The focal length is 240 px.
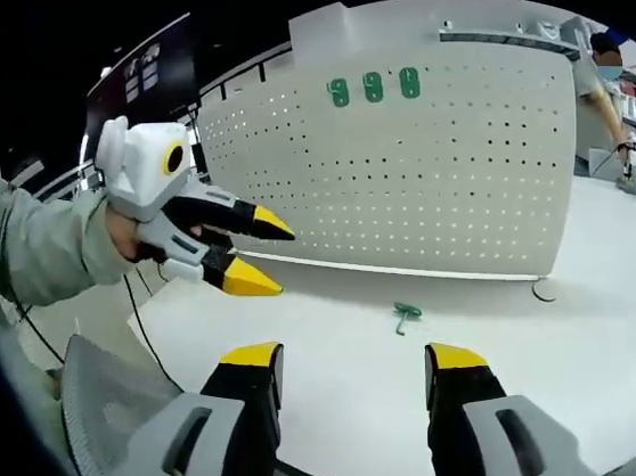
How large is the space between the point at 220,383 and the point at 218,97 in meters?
5.32

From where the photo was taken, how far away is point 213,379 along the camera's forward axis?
0.224ft

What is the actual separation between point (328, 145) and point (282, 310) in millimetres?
281

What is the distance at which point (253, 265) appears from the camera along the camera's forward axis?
0.55 meters

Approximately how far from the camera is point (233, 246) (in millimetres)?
646

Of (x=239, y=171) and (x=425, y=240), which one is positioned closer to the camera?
(x=425, y=240)

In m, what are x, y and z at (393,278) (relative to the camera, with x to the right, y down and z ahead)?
(0.132, 0.072, 0.405)

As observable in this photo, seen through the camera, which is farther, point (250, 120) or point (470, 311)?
point (250, 120)

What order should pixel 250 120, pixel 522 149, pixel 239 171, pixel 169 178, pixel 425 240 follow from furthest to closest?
pixel 239 171 > pixel 250 120 > pixel 425 240 > pixel 522 149 > pixel 169 178

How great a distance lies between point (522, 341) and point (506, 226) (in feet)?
0.56

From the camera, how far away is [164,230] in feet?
0.55

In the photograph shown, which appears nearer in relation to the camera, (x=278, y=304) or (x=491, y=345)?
(x=491, y=345)

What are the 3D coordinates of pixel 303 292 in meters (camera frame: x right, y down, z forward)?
(-0.027, 0.097, 0.428)

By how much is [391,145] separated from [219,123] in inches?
14.27

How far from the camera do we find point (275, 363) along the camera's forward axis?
0.278ft

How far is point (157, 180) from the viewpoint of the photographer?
151mm

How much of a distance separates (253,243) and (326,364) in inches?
14.40

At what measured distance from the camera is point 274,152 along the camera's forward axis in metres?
0.41

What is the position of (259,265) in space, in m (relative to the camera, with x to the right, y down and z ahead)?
(-0.136, 0.064, 0.545)

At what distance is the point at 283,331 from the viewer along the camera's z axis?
35.0 cm

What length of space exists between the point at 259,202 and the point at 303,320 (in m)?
0.26

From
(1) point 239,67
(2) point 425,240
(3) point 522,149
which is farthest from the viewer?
(1) point 239,67

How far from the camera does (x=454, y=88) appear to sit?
22.8cm
